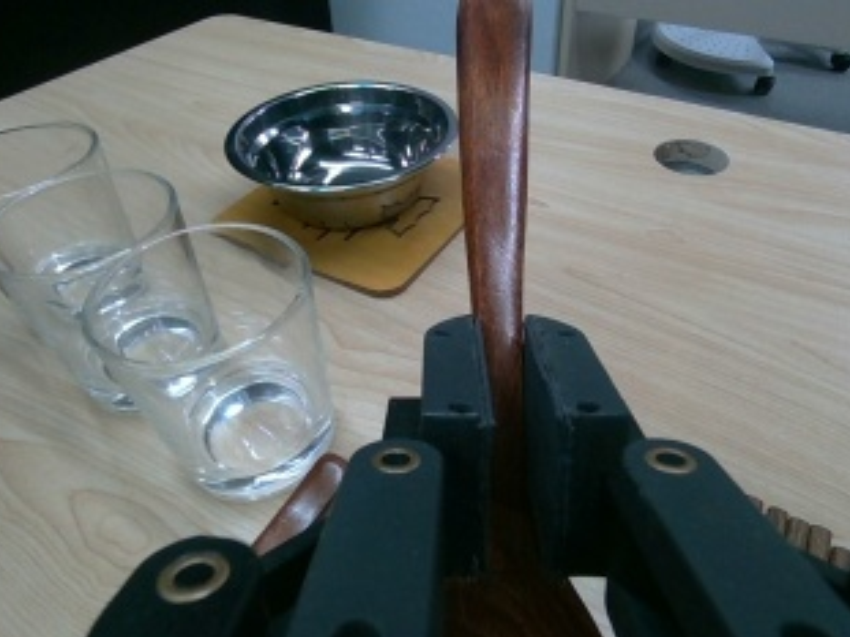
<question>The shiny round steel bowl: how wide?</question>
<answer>0.119 m.</answer>
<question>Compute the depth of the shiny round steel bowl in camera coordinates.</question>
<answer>0.388 m.</answer>
